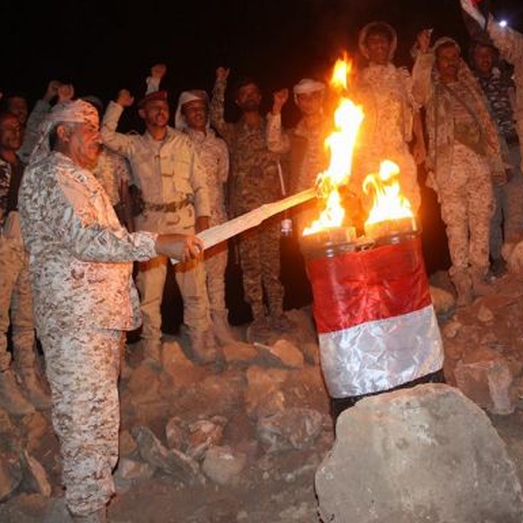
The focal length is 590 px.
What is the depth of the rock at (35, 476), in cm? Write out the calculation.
Endpoints: (27, 450), (40, 495)
Real span: about 39.1 cm
Span in pixels = sqrt((40 - 27)^2 + (495 - 450)^2) = 47 px
Depth = focal length * real span / span in pixels = 590 * 39.1 / 47 = 490.8 cm
